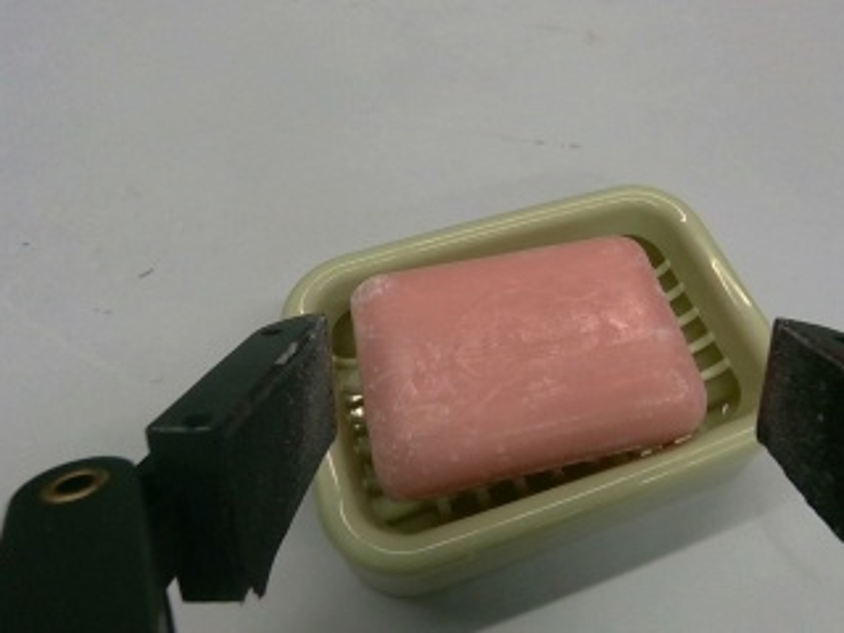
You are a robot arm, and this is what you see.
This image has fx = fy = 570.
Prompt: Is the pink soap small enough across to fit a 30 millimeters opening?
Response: No

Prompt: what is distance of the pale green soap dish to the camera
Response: 122 millimeters

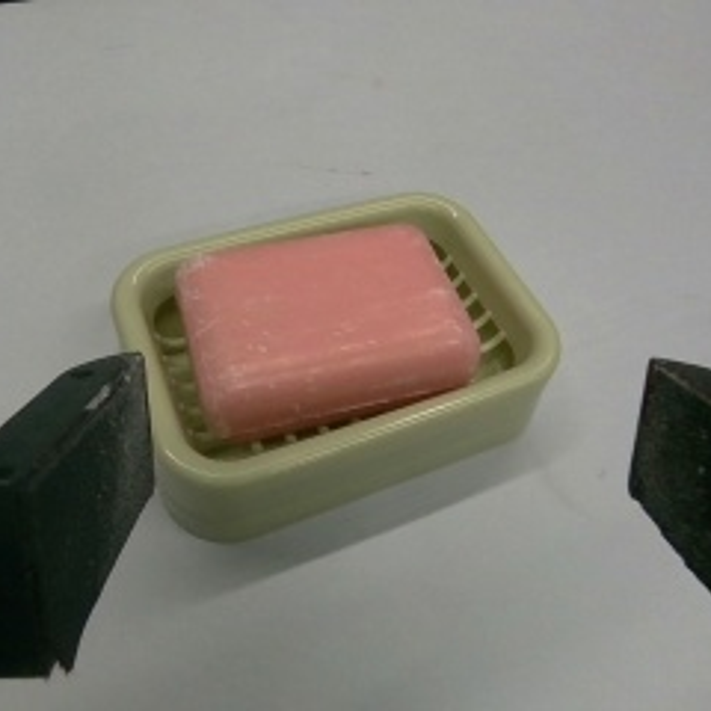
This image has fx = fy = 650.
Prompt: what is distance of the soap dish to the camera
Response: 160 millimeters

